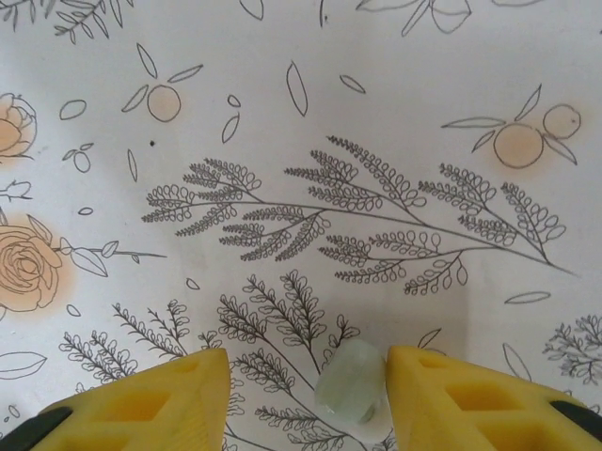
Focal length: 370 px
How far does the camera sit from the point at x=365, y=40, in cm? A rough figure will do. Answer in a sentence. -> Relative to the camera, the point at x=365, y=40 sits at a depth of 9 cm.
Locate the table and estimate the distance from the camera (cm). -> x=283, y=142, 9 cm
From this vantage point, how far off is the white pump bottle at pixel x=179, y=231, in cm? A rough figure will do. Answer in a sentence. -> I can't spot any white pump bottle.
